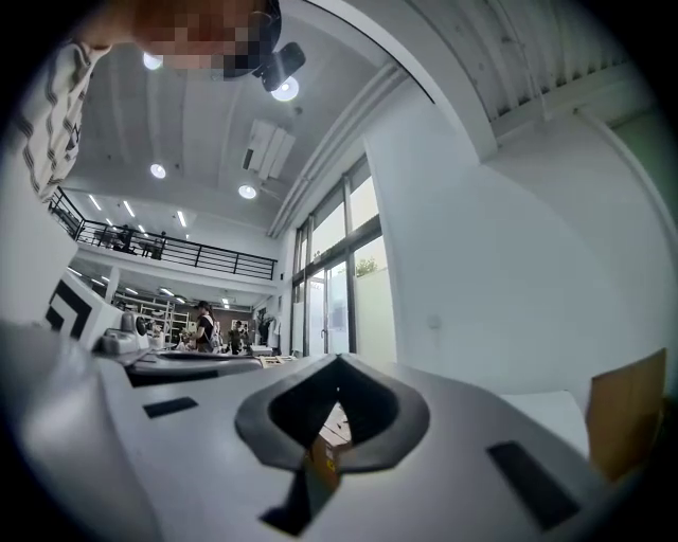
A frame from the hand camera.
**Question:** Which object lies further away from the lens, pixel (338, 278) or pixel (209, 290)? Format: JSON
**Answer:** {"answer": "pixel (209, 290)"}

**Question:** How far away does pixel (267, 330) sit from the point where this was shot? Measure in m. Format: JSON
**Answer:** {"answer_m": 3.9}

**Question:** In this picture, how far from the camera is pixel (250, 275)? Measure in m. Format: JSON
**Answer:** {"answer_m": 4.9}

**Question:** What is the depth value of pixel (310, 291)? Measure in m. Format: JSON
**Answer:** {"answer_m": 3.7}

